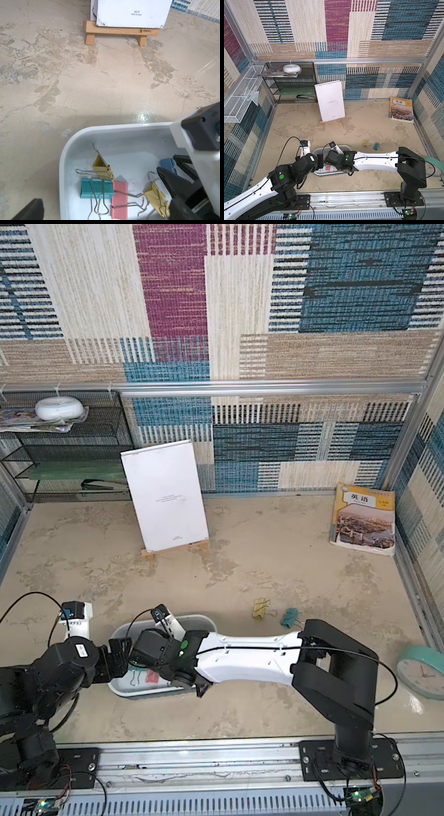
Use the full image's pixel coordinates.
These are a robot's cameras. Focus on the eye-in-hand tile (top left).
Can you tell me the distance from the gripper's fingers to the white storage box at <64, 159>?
9.7cm
